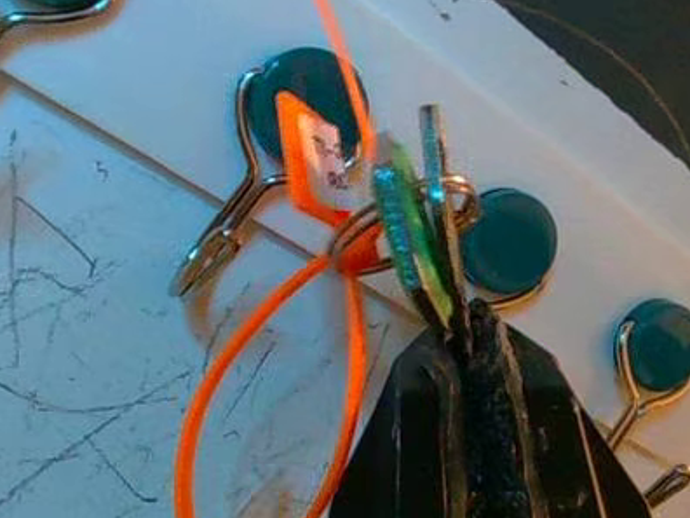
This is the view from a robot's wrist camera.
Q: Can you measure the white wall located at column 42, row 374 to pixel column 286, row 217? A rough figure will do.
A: Approx. 5 cm
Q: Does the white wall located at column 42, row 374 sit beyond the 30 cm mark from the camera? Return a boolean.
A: False
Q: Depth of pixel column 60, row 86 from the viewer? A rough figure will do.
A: Approx. 13 cm
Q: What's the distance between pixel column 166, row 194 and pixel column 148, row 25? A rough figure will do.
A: Approx. 3 cm
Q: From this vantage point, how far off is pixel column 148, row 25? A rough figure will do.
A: Approx. 13 cm
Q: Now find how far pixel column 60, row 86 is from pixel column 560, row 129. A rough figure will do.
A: Approx. 10 cm
